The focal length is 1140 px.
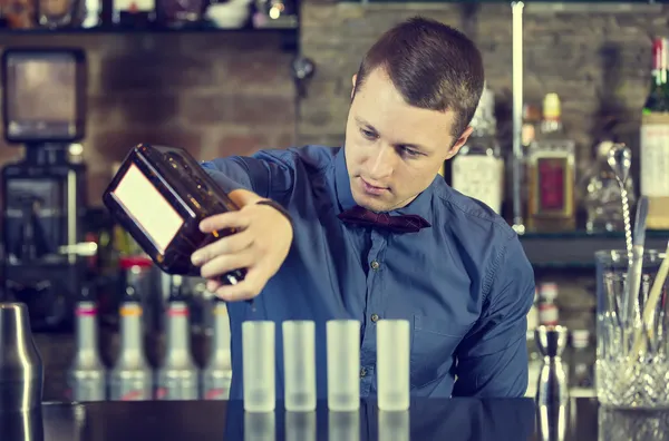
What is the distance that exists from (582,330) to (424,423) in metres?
1.66

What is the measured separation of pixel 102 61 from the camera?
10.1 ft

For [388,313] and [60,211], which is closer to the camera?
[388,313]

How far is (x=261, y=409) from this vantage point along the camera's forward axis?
1.40 m

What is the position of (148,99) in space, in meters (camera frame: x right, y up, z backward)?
(-0.50, 0.33, -3.09)

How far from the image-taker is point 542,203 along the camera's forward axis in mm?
2783

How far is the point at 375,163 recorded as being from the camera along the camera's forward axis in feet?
5.18

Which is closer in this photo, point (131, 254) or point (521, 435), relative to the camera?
point (521, 435)

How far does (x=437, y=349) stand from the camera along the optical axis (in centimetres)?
175

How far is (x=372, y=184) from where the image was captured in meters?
1.59

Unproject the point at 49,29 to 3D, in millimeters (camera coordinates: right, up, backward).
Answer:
(-740, 496, -2965)

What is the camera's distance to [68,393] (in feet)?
9.14

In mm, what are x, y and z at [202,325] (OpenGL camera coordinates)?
(-328, -261, -2834)

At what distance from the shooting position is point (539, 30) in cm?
288

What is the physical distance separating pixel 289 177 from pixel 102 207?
134 centimetres

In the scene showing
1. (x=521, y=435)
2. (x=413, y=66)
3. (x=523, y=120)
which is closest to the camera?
(x=521, y=435)

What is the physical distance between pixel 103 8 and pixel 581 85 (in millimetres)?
1239

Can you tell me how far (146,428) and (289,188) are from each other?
0.57 m

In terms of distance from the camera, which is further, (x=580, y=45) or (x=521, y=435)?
(x=580, y=45)

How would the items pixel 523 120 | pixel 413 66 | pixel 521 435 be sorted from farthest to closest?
1. pixel 523 120
2. pixel 413 66
3. pixel 521 435

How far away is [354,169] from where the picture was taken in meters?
1.60

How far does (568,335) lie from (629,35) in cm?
77

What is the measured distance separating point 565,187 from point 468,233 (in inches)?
40.4
